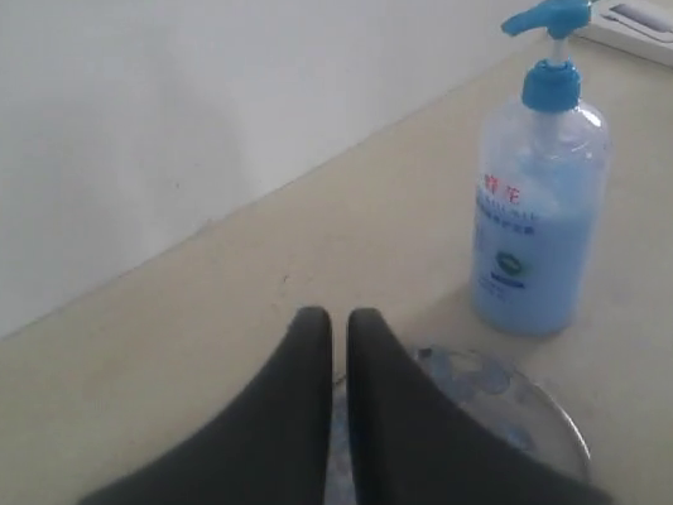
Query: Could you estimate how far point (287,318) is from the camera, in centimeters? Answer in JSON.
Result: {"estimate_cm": 56.2}
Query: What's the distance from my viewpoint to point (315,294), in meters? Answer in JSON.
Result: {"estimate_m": 0.581}
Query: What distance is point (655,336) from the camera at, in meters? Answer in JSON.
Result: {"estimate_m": 0.500}
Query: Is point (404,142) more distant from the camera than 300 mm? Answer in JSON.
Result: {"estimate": true}
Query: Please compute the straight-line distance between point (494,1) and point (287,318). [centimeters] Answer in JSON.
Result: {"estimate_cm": 46.7}
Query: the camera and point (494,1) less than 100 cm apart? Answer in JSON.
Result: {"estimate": true}
